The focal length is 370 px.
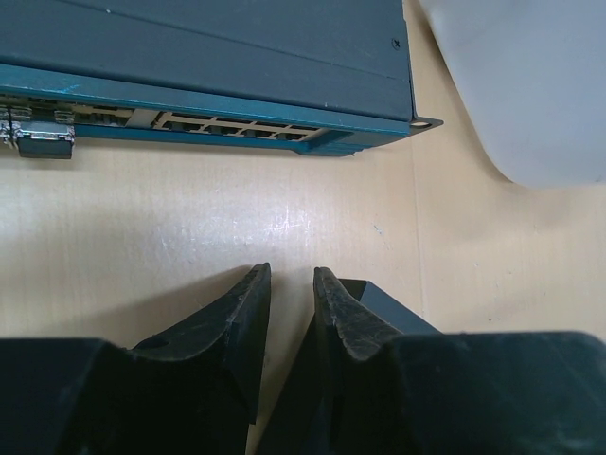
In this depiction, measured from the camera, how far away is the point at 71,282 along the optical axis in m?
0.12

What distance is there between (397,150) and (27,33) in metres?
0.16

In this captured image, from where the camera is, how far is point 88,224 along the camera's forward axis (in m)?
0.12

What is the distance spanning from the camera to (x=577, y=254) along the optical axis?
321 mm

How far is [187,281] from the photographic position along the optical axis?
0.14m

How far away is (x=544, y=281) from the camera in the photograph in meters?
0.28

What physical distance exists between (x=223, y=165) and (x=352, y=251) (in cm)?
7.4

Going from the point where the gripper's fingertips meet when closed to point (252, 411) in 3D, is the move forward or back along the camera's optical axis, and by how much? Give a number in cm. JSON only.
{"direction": "back", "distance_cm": 3.8}

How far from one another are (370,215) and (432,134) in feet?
0.24

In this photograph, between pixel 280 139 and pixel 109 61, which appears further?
pixel 280 139

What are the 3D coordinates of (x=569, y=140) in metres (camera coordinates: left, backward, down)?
(-0.140, -0.195, -0.049)

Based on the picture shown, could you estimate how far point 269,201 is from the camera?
15.6 centimetres

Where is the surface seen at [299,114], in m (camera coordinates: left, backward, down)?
(0.002, -0.116, -0.037)

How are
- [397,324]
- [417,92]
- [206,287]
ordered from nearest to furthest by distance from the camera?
1. [206,287]
2. [397,324]
3. [417,92]

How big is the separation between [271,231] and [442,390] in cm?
12.8

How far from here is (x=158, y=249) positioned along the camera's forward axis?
0.13 meters

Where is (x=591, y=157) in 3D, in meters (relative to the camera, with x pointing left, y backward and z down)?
(-0.153, -0.196, -0.040)

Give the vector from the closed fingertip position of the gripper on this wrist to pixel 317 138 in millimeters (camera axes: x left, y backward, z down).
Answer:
(-11, -4, -55)

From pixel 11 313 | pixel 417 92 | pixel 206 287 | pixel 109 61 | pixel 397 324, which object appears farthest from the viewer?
pixel 417 92

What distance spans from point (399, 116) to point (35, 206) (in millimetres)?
126

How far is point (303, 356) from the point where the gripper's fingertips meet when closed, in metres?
0.04

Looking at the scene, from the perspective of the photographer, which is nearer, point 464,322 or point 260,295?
point 260,295

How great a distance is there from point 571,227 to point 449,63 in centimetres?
20.0

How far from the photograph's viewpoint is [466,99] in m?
0.22

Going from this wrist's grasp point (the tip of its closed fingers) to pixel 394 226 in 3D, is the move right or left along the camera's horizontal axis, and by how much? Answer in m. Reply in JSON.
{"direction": "right", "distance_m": 0.053}

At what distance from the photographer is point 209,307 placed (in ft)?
0.33

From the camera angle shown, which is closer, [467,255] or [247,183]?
[247,183]
